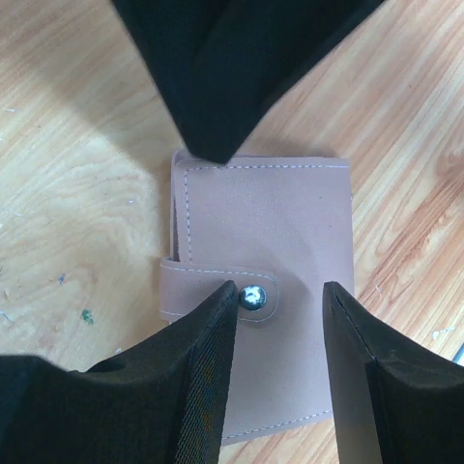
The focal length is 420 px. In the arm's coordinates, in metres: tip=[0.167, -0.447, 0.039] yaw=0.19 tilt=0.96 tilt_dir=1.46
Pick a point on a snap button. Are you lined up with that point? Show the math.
Snap button: pixel (252, 294)
Spot straight below the gripper: (271, 286)
Error right in the image ~ -0.008 m
Error up in the image ~ -0.003 m
Image right, in the arm's axes = (cos(yaw), sin(yaw)) = (cos(0.19), sin(0.19)) = (0.982, 0.189)
Image up, in the arm's axes = (-sin(yaw), cos(yaw)) = (-0.189, 0.982)
Move = error right * image right + error up * image up = -0.008 * (0.982, 0.189) + (-0.003) * (-0.189, 0.982) = (-0.007, -0.004) m
Target = tip + move = (0.167, -0.447) + (-0.007, -0.004) = (0.160, -0.451) m
Distance to move = sqrt((-0.007)**2 + (-0.004)**2) = 0.008 m
Lined up (within 0.02 m)? 0.008 < 0.02, so yes
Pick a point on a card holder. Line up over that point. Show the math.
Card holder: pixel (261, 208)
Spot straight below the gripper: (271, 286)
Error right in the image ~ -0.004 m
Error up in the image ~ 0.029 m
Image right, in the arm's axes = (cos(yaw), sin(yaw)) = (cos(0.19), sin(0.19)) = (0.982, 0.189)
Image up, in the arm's axes = (-sin(yaw), cos(yaw)) = (-0.189, 0.982)
Move = error right * image right + error up * image up = -0.004 * (0.982, 0.189) + 0.029 * (-0.189, 0.982) = (-0.009, 0.028) m
Target = tip + move = (0.167, -0.447) + (-0.009, 0.028) = (0.158, -0.419) m
Distance to move = sqrt((-0.009)**2 + 0.028**2) = 0.029 m
Lined up before moving (within 0.02 m)? 0.029 >= 0.02, so no
